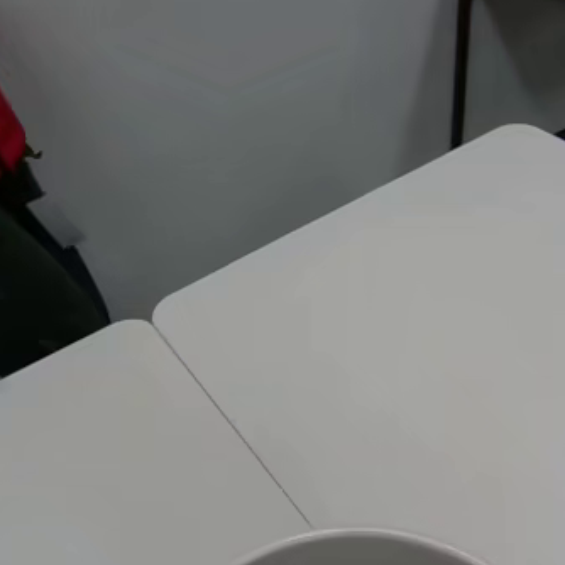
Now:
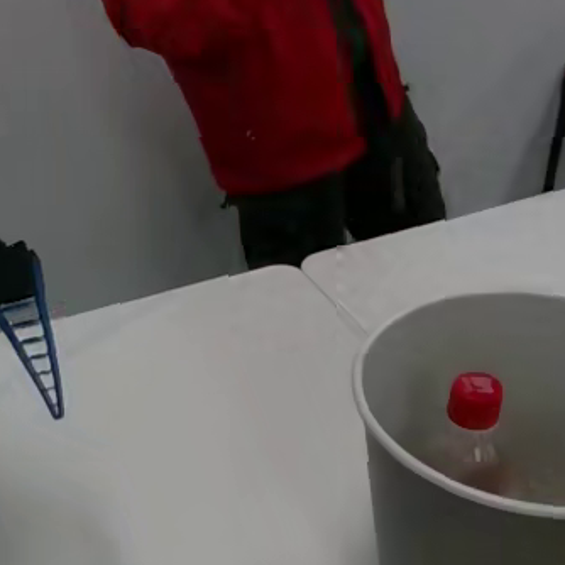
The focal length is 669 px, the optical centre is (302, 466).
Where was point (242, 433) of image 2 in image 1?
out of view
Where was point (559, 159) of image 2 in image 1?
[467, 54]
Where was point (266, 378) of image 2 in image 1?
[117, 507]
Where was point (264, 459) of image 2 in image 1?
out of view
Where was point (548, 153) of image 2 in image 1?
[454, 49]
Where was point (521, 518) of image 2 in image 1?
out of view
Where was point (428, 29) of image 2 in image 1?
out of view
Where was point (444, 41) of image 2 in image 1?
out of view
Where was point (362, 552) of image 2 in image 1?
out of view
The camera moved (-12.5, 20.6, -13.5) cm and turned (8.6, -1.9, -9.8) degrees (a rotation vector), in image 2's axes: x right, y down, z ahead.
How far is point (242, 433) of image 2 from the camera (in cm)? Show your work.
Same point in image 1: out of view, so can't triangulate
Depth ≈ 69.7 cm
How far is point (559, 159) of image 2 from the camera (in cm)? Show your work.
Same point in image 1: (467, 54)
Lens distortion: too large to triangulate
Depth ≈ 203.0 cm
